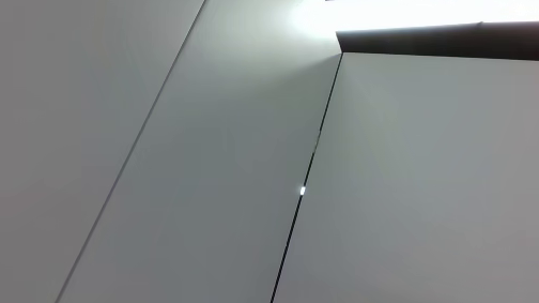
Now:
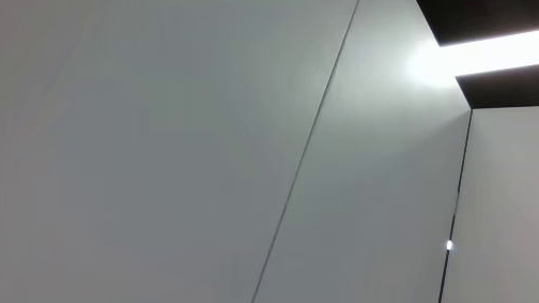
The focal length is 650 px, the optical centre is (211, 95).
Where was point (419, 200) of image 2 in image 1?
[283, 135]
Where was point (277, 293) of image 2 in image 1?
[125, 214]
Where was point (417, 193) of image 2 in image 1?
[282, 127]
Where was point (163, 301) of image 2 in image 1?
out of view
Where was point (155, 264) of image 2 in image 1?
out of view
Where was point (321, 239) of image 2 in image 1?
[179, 162]
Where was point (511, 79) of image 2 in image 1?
[377, 38]
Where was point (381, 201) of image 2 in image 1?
[245, 131]
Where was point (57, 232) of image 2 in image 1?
out of view
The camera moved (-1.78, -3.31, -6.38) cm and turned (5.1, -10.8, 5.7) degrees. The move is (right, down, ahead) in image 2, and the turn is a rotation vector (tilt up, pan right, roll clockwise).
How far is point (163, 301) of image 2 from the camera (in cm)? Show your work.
Match in image 1: out of view, so can't triangulate
Depth by eye ≈ 52.3 cm
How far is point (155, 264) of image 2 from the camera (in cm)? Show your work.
Match in image 1: out of view, so can't triangulate
Depth by eye ≈ 52.3 cm
